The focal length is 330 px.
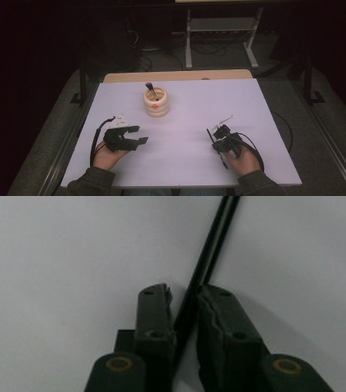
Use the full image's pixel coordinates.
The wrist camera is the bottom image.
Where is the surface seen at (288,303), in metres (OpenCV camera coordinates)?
(0.038, 0.003, 0.110)

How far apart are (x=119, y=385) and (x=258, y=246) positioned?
72 millimetres

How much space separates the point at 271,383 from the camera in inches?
2.49

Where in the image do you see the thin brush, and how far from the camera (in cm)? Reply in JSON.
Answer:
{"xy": [223, 219], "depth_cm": 11.3}

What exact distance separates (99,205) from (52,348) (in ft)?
0.170

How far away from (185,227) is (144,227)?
0.046 ft

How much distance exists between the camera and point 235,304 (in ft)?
0.270

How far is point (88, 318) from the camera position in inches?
4.33

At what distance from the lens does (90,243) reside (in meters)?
0.113

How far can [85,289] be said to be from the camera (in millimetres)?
111

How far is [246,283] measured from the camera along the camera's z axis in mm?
111

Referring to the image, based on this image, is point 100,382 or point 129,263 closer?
point 100,382

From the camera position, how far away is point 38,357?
0.109 meters

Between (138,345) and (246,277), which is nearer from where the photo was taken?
(138,345)

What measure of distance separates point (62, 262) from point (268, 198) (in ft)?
0.242

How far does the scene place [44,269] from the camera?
112 mm

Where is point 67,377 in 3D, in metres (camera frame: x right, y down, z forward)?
(-0.035, 0.028, 0.108)
